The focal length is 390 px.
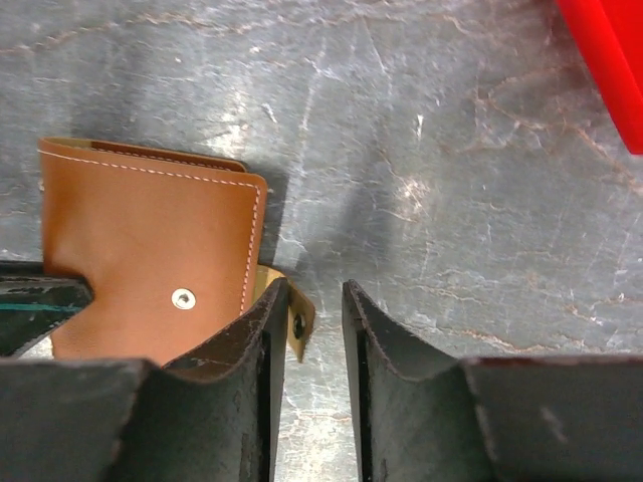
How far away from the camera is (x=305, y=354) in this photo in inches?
6.88

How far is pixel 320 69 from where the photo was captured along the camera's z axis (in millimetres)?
143

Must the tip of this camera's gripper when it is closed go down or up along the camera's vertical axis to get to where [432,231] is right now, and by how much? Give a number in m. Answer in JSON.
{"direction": "up", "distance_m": 0.022}

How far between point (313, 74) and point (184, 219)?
0.071m

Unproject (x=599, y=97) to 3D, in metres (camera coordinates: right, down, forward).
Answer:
(0.099, -0.051, 0.138)

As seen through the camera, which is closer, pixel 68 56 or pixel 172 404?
pixel 172 404

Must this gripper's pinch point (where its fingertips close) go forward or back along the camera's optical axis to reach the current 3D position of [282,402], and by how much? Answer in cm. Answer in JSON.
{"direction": "forward", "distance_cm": 3.3}

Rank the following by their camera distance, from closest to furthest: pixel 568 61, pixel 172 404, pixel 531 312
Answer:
1. pixel 172 404
2. pixel 568 61
3. pixel 531 312

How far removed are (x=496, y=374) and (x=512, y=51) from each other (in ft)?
0.456

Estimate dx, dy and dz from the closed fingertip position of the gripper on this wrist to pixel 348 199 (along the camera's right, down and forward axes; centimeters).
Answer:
(1.3, -3.4, 0.5)

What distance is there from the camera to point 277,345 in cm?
11.2

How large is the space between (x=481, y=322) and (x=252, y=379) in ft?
0.404

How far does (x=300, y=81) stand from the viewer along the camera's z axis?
14.4cm

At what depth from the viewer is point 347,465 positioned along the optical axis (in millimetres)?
190

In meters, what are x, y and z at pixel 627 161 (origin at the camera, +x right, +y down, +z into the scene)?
(0.113, -0.030, 0.143)

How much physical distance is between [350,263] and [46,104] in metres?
0.136

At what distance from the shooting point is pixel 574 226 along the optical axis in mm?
150

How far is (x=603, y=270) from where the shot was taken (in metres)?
0.154

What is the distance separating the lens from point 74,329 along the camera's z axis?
0.518 ft

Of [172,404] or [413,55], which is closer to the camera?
[172,404]

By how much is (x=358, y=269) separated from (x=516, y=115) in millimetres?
82

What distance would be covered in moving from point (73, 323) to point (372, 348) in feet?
0.436

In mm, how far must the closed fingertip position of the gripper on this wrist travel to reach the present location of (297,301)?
13

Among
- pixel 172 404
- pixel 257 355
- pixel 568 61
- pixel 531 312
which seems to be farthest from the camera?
pixel 531 312

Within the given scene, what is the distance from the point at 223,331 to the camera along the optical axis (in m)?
0.096

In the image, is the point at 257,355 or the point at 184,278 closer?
the point at 257,355

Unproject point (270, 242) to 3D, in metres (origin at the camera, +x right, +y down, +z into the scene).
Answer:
(-0.020, 0.000, 0.162)
